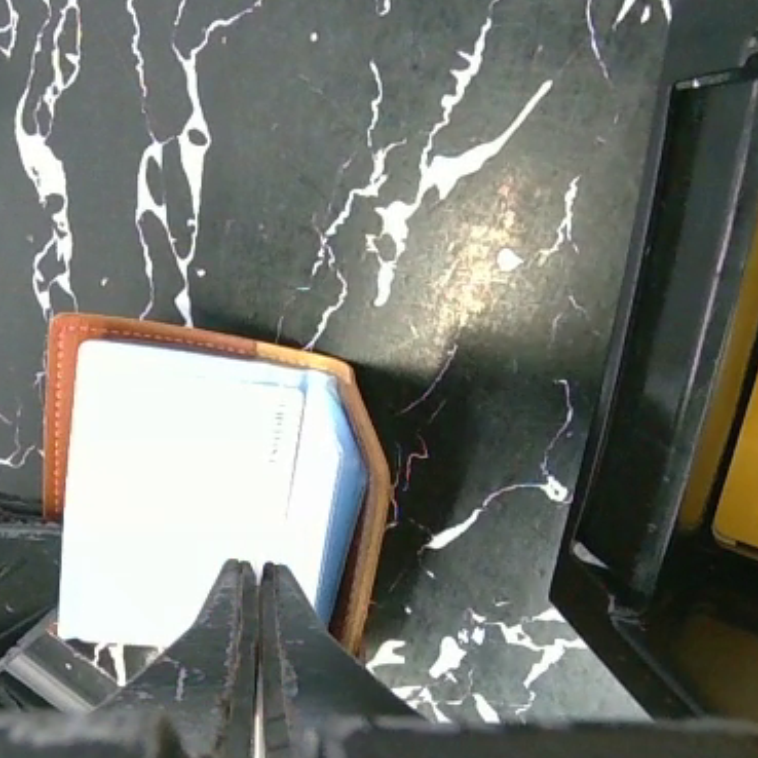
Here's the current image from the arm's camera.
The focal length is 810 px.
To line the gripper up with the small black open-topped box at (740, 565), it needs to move 104 mm right.
